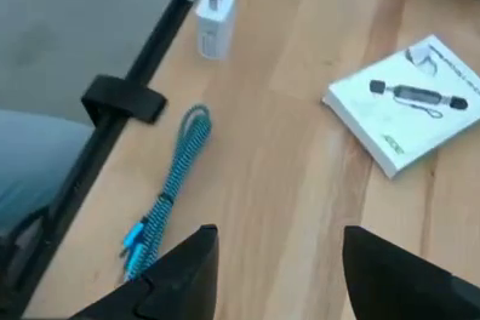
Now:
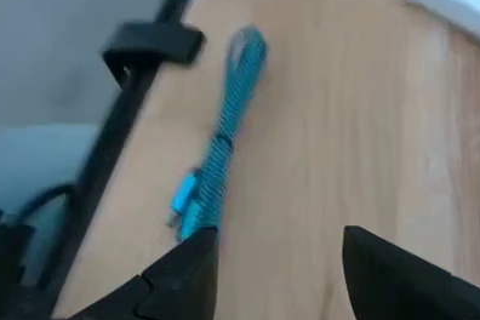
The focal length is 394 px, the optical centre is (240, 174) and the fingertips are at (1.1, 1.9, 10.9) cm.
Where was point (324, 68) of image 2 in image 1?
[250, 149]
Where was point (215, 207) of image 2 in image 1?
[154, 250]
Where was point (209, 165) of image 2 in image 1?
[153, 215]
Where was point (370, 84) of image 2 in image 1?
[281, 167]
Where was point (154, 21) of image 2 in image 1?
[127, 81]
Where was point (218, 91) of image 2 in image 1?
[169, 153]
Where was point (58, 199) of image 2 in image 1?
[36, 221]
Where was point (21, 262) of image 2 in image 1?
[8, 270]
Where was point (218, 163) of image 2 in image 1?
[160, 214]
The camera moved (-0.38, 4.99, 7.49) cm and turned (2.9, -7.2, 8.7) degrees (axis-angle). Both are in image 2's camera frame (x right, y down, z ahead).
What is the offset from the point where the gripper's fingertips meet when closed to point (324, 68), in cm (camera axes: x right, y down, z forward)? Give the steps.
In image 1: (250, 149)
Lens distortion: small
Without the rotation = (250, 149) rotated by (-2.9, 7.2, -8.7) degrees = (297, 164)
Parallax in y = 164 - 68 = 96 px
Pixels from centre = 164 - 174 = -10 px
Depth = (focal length · move down - pixels from centre · move ahead) / parallax = (394 · 4.99 - (-10) · 7.49) / 96 = (1966.06 - (-74.9)) / 96 = 2040.96 / 96 = 21.3 cm
Right of the camera = (x - centre x) · depth / focal length = (324 - 240) · 21.3 / 394 = 4.5 cm
Down from the camera = (y - centre y) · depth / focal length = (68 - 174) · 21.3 / 394 = -5.7 cm
From the fingertips = (right, down, depth) - fingertips = (4.5, -5.7, 21.3) - (1.1, 1.9, 10.9) = (3.4, -7.6, 10.4) cm
Between the fingers? no
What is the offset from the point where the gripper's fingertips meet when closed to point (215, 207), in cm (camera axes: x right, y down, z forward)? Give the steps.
In image 1: (154, 250)
Lens distortion: small
Without the rotation = (154, 250) rotated by (-2.9, 7.2, -8.7) degrees = (218, 278)
Parallax in y = 278 - 207 = 71 px
Pixels from centre = 278 - 174 = 104 px
Depth = (focal length · move down - pixels from centre · move ahead) / parallax = (394 · 4.99 - 104 · 7.49) / 71 = (1966.06 - 778.96) / 71 = 1187.1 / 71 = 16.7 cm
Right of the camera = (x - centre x) · depth / focal length = (215 - 240) · 16.7 / 394 = -1.1 cm
Down from the camera = (y - centre y) · depth / focal length = (207 - 174) · 16.7 / 394 = 1.4 cm
From the fingertips = (right, down, depth) - fingertips = (-1.1, 1.4, 16.7) - (1.1, 1.9, 10.9) = (-2.2, -0.5, 5.8) cm
Between the fingers? no
